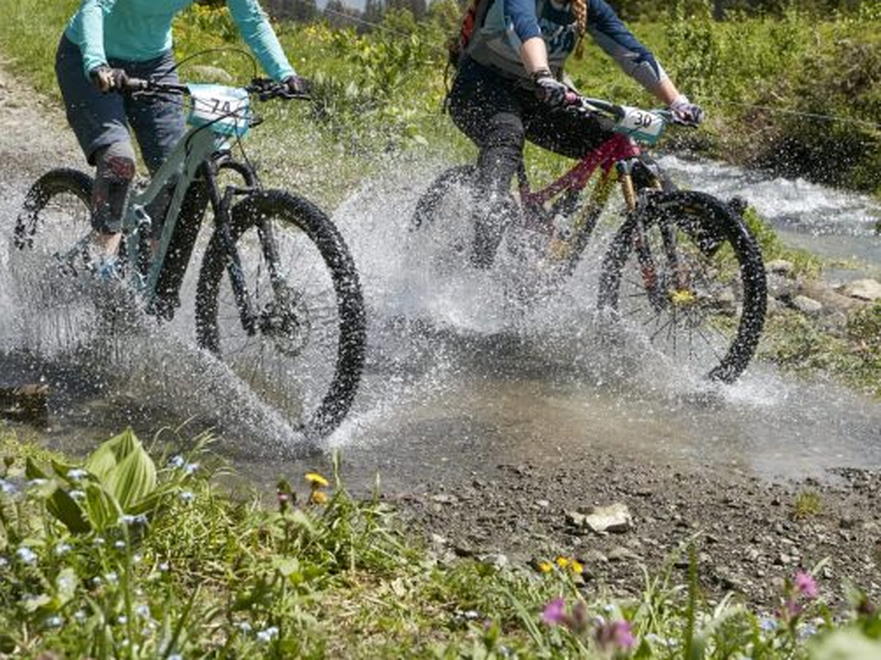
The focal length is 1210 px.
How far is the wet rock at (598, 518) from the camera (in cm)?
466.4
